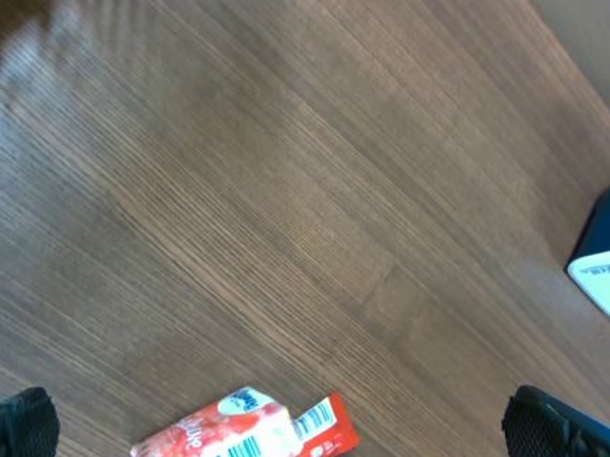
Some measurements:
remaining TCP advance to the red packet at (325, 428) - 0.127 metres.
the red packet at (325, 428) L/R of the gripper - Right.
